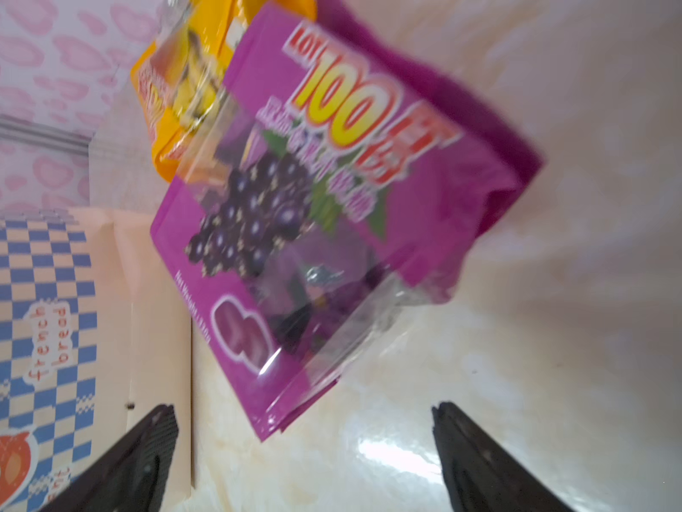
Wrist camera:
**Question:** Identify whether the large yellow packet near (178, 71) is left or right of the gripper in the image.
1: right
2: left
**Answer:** 2

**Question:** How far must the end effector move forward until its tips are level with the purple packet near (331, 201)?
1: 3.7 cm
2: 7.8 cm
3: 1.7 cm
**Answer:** 1

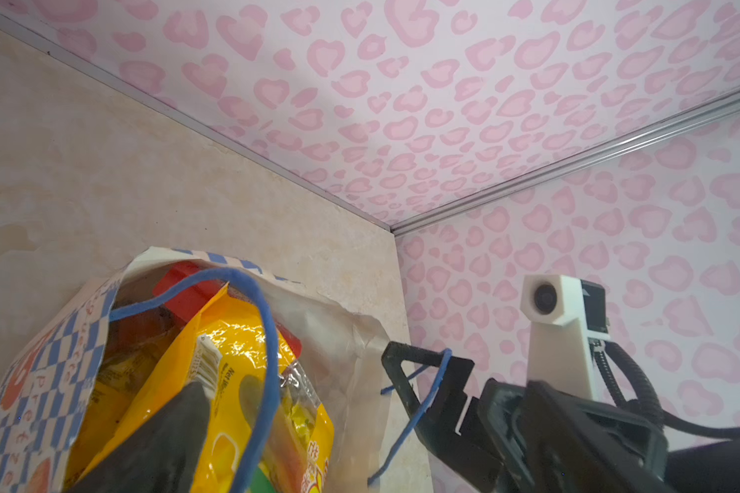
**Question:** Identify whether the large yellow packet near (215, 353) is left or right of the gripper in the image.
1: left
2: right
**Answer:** 1

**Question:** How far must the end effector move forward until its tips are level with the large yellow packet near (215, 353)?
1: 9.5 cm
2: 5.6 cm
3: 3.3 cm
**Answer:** 1

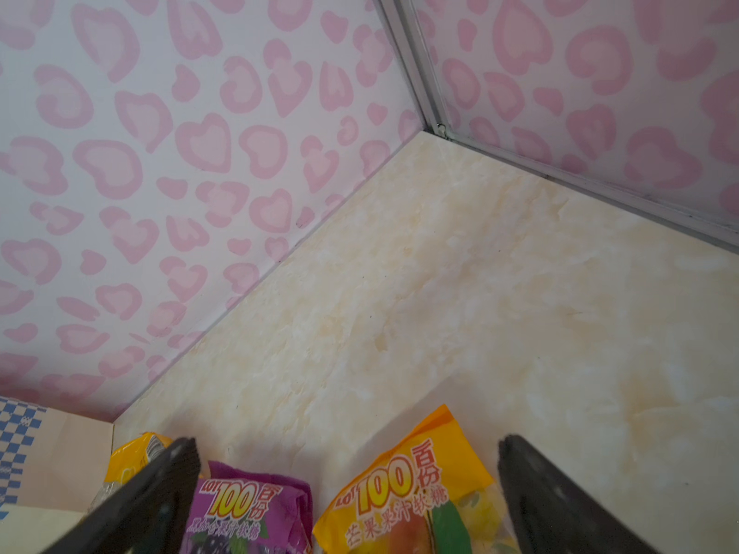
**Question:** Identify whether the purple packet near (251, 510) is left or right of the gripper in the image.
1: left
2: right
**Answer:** 1

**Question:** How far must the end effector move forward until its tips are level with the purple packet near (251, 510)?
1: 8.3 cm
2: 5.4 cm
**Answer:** 1

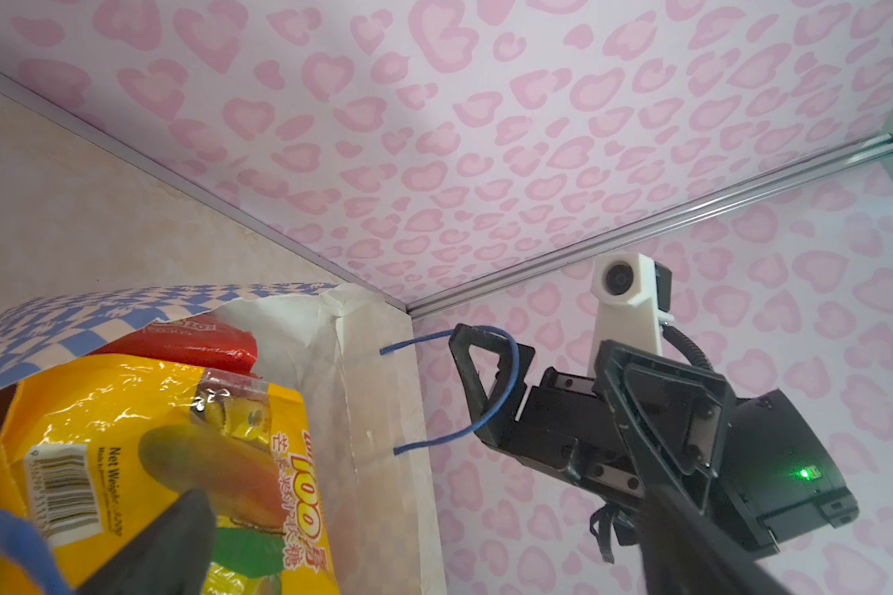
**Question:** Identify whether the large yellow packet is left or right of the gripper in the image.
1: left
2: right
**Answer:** 1

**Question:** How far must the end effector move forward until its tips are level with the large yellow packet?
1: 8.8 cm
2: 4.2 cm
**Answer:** 1

